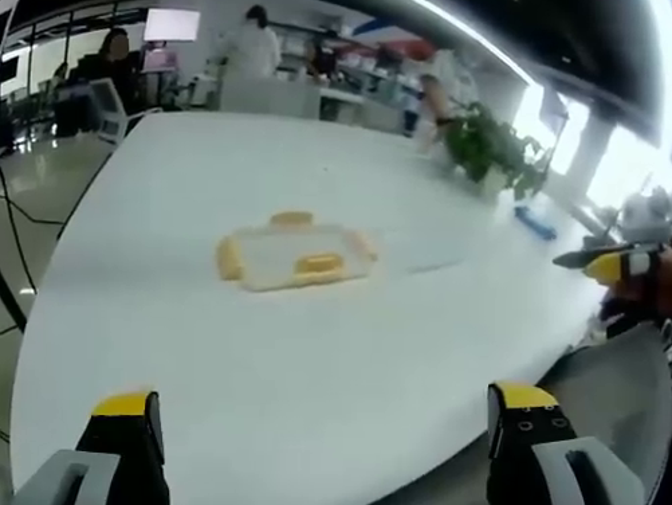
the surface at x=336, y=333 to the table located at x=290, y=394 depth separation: 6.6cm.
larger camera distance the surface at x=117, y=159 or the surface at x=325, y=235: The surface at x=117, y=159.
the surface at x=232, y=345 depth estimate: 23.6cm.
